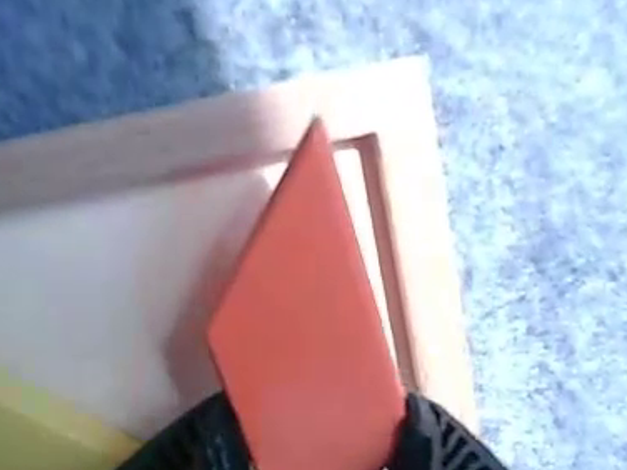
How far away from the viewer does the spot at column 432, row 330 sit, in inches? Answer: approximately 5.6 inches
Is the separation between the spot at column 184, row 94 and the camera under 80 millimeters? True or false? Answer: false
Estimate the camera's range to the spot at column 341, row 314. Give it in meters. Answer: approximately 0.110 meters
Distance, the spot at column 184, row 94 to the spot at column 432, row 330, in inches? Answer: approximately 2.5 inches
